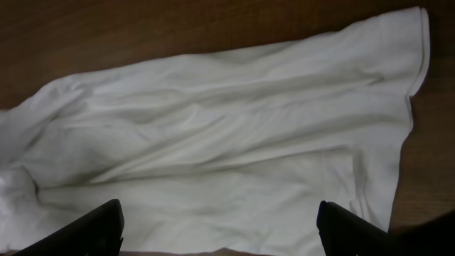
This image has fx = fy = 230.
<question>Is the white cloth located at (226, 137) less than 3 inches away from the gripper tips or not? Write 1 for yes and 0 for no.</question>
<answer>0</answer>
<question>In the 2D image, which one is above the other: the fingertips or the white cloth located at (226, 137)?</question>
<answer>the white cloth located at (226, 137)</answer>
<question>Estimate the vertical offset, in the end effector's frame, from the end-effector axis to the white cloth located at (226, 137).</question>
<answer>down 1.7 inches</answer>
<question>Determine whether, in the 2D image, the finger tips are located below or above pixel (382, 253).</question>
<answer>above</answer>
